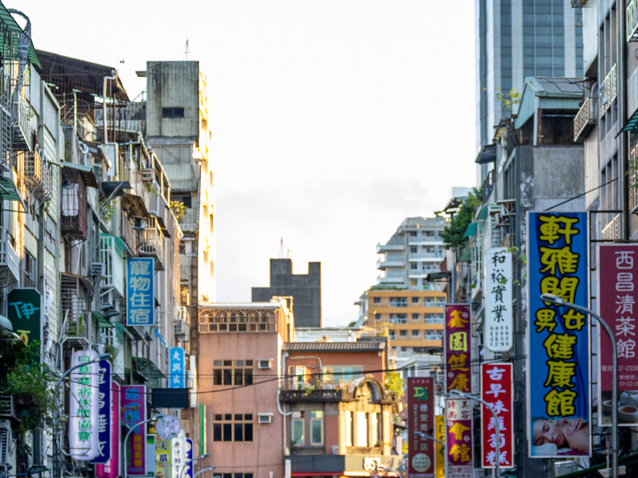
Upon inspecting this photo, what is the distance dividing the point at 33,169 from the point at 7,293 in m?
6.12

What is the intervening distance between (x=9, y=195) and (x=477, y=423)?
2089 cm

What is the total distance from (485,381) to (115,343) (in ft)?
93.2

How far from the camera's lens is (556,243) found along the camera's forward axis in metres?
37.0

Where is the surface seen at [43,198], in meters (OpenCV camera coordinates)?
(-8.33, -1.23, 51.83)

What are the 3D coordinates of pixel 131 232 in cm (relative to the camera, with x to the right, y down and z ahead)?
(-866, -29, 7916)

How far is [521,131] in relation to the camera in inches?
2566

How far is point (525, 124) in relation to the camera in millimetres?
65143

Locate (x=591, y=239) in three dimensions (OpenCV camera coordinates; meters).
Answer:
(6.29, 0.02, 39.94)

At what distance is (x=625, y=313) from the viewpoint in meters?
33.5

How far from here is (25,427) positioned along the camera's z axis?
4441 centimetres

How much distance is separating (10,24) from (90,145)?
79.9 feet

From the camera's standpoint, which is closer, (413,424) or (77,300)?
(77,300)

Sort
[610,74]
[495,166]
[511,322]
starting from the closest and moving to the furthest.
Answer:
[610,74] → [511,322] → [495,166]

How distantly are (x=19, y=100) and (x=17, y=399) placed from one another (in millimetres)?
8680

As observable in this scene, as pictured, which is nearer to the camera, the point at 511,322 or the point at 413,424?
the point at 511,322

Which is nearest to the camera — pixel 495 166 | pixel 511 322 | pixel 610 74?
pixel 610 74

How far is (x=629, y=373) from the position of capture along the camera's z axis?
33.1m

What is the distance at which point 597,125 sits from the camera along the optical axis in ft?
155

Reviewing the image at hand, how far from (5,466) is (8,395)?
2225 millimetres

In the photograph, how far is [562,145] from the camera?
63.9 m

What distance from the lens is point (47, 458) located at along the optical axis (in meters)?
53.4

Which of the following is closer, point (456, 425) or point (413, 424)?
point (456, 425)
